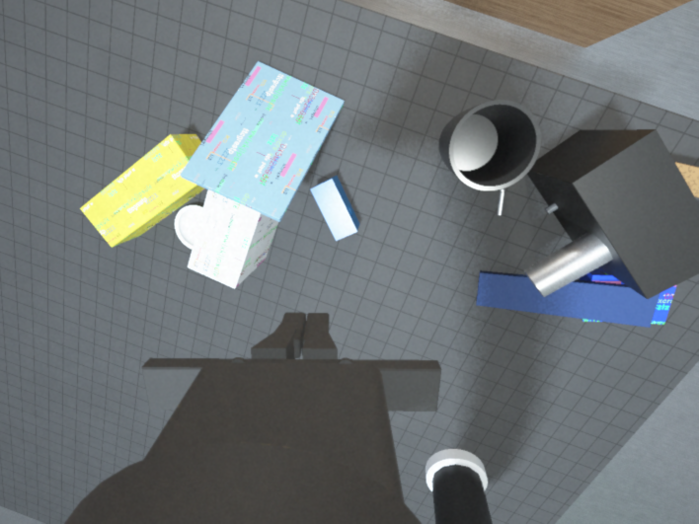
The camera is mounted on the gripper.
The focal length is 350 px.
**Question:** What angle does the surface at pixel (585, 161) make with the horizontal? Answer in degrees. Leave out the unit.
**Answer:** 90

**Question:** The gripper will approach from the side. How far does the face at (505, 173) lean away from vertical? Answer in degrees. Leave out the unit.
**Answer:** 0

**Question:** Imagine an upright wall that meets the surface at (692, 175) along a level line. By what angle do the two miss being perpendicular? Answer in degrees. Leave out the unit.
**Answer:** 0

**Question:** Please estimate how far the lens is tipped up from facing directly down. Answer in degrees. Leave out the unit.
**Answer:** 22

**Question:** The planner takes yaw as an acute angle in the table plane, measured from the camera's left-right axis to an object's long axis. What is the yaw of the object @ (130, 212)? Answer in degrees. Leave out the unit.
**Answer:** 32

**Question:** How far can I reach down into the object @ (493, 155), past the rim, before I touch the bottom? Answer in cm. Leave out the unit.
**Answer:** 10

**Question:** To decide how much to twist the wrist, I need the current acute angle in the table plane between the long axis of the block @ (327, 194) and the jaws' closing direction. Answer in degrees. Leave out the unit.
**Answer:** 63

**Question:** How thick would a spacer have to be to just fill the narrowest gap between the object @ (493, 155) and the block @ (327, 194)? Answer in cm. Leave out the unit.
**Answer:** 11

